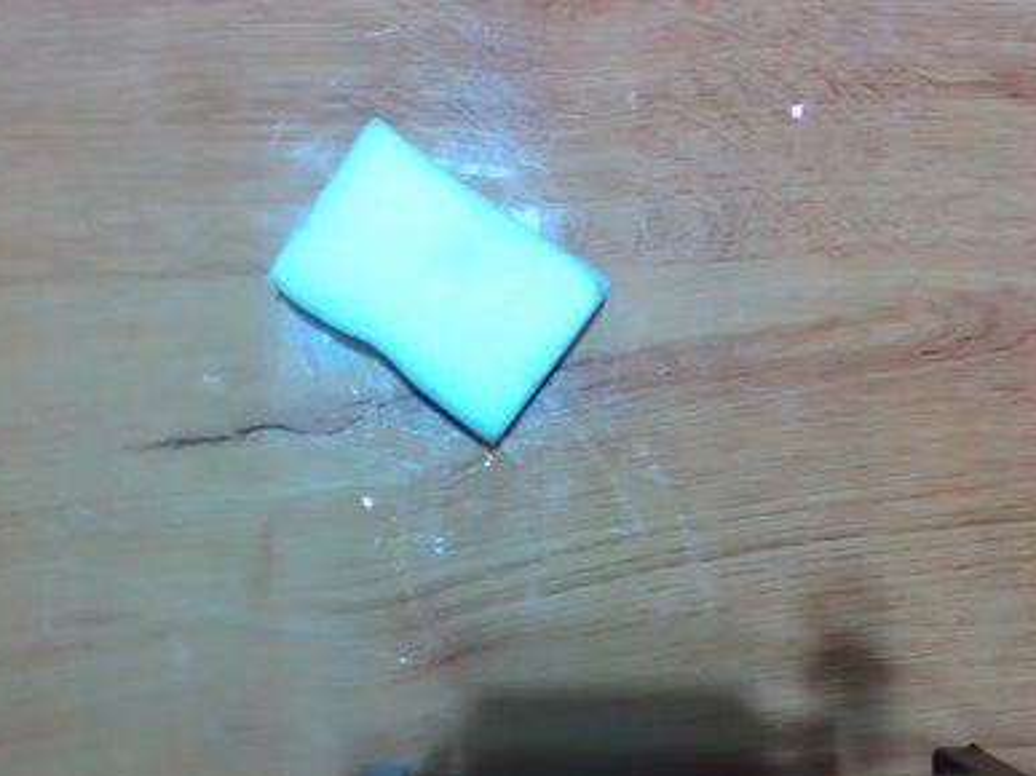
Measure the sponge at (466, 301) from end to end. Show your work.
Real size ≈ 9.4 cm
Opposite edges: (321, 196), (553, 365)
Size in pixels = √((553 − 321)² + (365 − 196)²) = 287 px
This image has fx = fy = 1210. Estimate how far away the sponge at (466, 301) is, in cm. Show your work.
Distance from the camera = focal length × real size ÷ size in pixels = 1210 × 9.4 ÷ 287 = 39.6 cm
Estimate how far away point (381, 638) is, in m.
0.429
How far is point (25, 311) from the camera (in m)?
0.426
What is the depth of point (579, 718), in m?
0.429
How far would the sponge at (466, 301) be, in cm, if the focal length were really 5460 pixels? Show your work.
Distance from the camera = focal length × real size ÷ size in pixels = 5460 × 9.4 ÷ 287 = 178.8 cm
